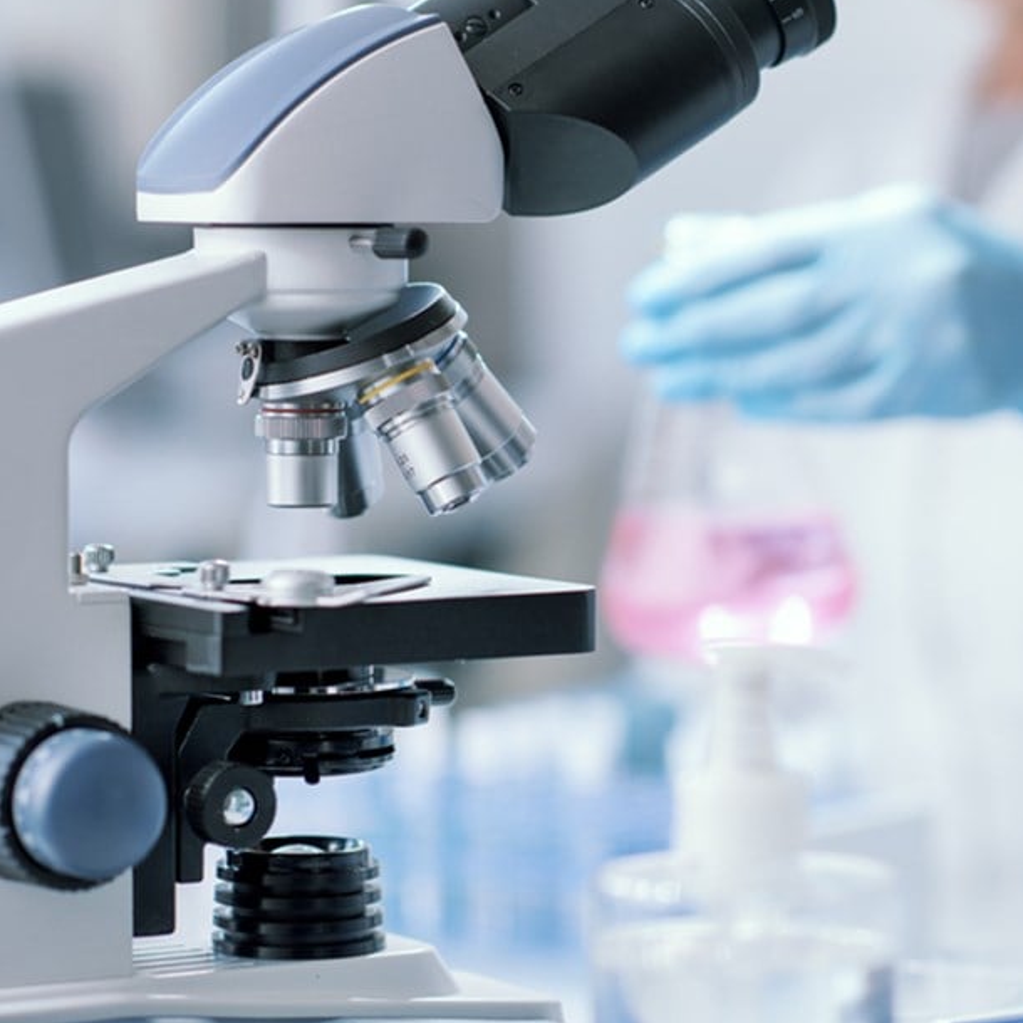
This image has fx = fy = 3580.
larger camera distance the objective lens at column 448, row 426 or the blue nitrile glove at column 869, row 314 - The blue nitrile glove
the blue nitrile glove at column 869, row 314 to the objective lens at column 448, row 426 straight line - 0.443 meters
